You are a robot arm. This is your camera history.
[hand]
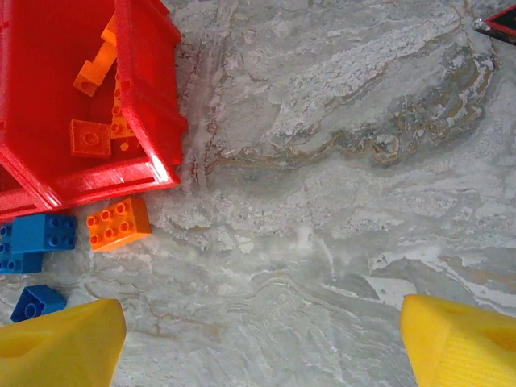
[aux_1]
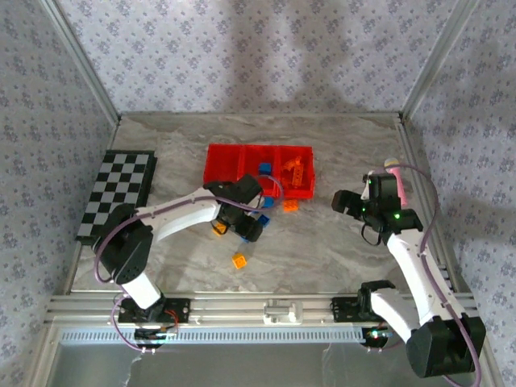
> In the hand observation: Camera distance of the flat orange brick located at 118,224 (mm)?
261 mm or so.
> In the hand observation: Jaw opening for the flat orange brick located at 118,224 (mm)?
Looks like 35 mm.
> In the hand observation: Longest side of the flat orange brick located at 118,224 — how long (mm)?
Roughly 51 mm at its longest.
